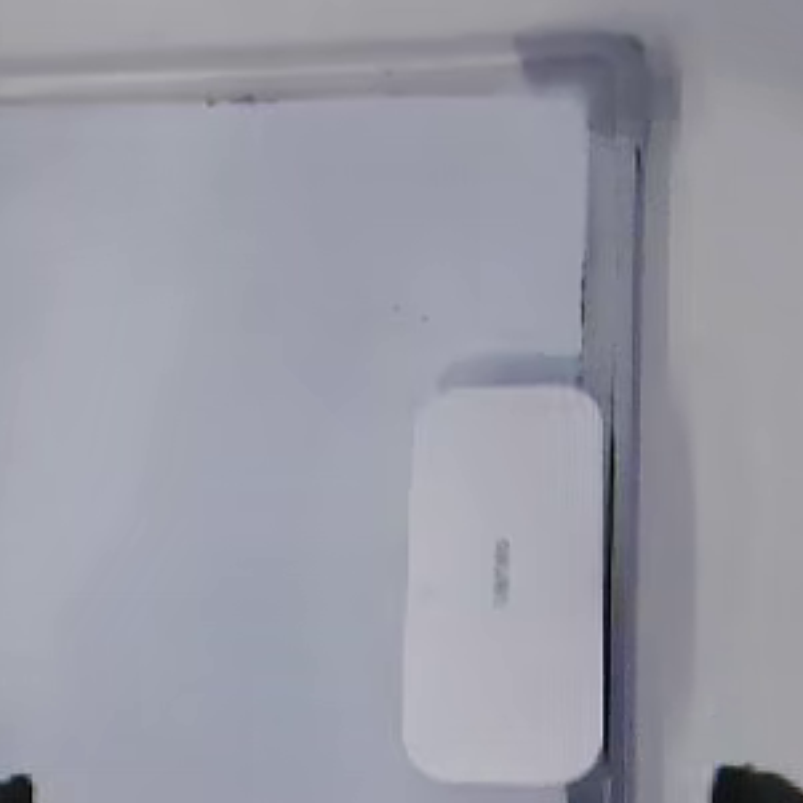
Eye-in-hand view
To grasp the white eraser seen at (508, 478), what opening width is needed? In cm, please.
Looks like 6.1 cm.
